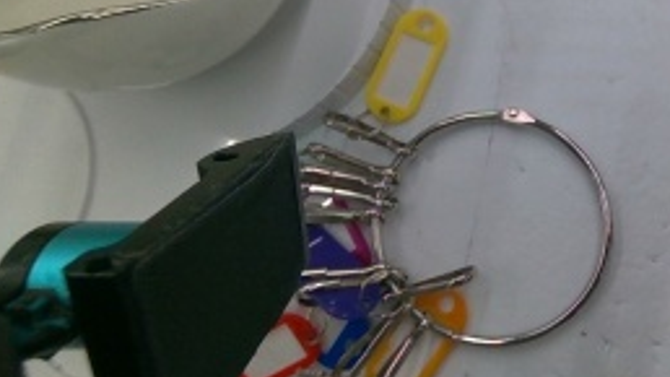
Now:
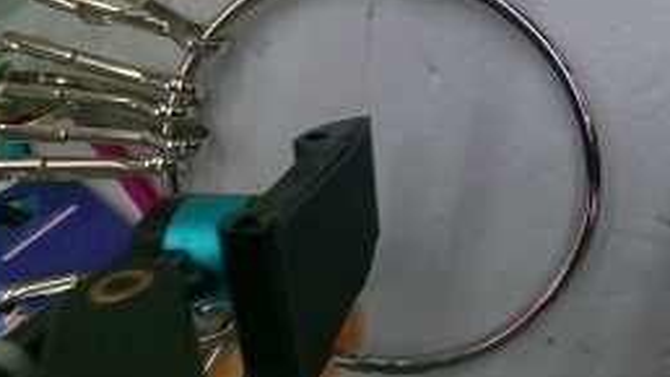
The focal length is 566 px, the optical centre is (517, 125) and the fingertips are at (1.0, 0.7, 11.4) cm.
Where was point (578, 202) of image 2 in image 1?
[599, 244]
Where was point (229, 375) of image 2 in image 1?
[386, 352]
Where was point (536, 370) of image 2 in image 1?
[574, 353]
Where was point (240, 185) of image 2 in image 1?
[409, 232]
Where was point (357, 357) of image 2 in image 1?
[466, 340]
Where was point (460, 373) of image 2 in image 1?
[527, 354]
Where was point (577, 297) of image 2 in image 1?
[599, 304]
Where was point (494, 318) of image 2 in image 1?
[550, 314]
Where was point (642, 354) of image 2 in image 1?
[640, 344]
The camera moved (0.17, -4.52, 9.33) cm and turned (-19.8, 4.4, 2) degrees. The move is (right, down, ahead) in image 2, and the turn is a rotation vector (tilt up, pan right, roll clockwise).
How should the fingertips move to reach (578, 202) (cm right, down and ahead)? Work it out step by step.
Match in image 1: (599, 244)
Lens distortion: small
With the camera's turn undone = (599, 244) rotated by (19.8, -4.4, -2) degrees = (555, 44)
Parallax in y = 44 − 202 = -158 px
Pixels from centre = 44 − 125 = -81 px
Depth = (focal length × move down − pixels from centre × move ahead) / parallax = (566 × (-4.52) − (-81) × 9.33) / (-158) = (-2558.32 − (-755.73)) / (-158) = -1802.59 / (-158) = 11.4 cm
Right of the camera = (x − centre x) × depth / focal length = (578 − 517) × 11.4 / 566 = 1.2 cm
Down from the camera = (y − centre y) × depth / focal length = (202 − 125) × 11.4 / 566 = 1.6 cm
From the fingertips = (right, down, depth) − fingertips = (1.2, 1.6, 11.4) − (1.0, 0.7, 11.4) = (0.2, 0.9, 0.0) cm
If I closed now, would that point be between the fingertips? yes
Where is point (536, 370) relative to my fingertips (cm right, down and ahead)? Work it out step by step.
Match in image 1: (574, 353)
Lens distortion: small
With the camera's turn undone = (574, 353) rotated by (19.8, -4.4, -2) degrees = (531, 144)
Parallax in y = 144 − 370 = -226 px
Pixels from centre = 144 − 125 = 19 px
Depth = (focal length × move down − pixels from centre × move ahead) / parallax = (566 × (-4.52) − 19 × 9.33) / (-226) = (-2558.32 − 177.27) / (-226) = -2735.59 / (-226) = 12.1 cm
Right of the camera = (x − centre x) × depth / focal length = (536 − 517) × 12.1 / 566 = 0.4 cm
Down from the camera = (y − centre y) × depth / focal length = (370 − 125) × 12.1 / 566 = 5.2 cm
From the fingertips = (right, down, depth) − fingertips = (0.4, 5.2, 12.1) − (1.0, 0.7, 11.4) = (-0.6, 4.5, 0.7) cm
If I closed now, would that point be between the fingertips? no
